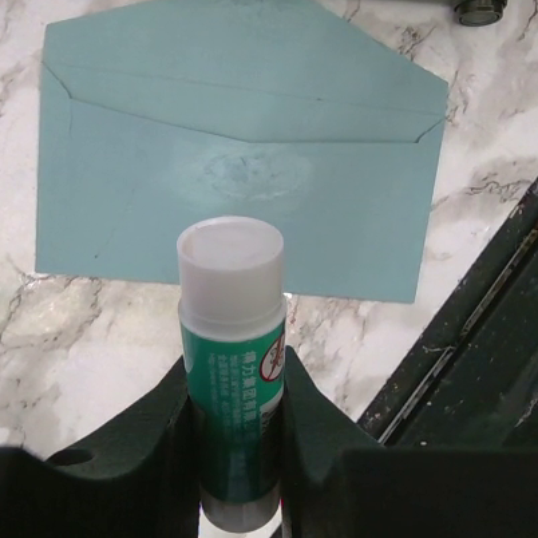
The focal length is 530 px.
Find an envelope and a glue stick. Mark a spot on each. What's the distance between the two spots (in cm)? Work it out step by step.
Envelope: pixel (225, 98), depth ≈ 28.4 cm
Glue stick: pixel (230, 254), depth ≈ 8.5 cm
Gap across the image ≈ 10.0 cm
Depth gap = 28.4 - 8.5 = 19.9 cm
Distance = √(gap across the image² + depth gap²) = √(10.0² + 19.9²) = 22.3 cm
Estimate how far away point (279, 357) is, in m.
0.098
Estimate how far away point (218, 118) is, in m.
0.286
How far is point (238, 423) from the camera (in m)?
0.102
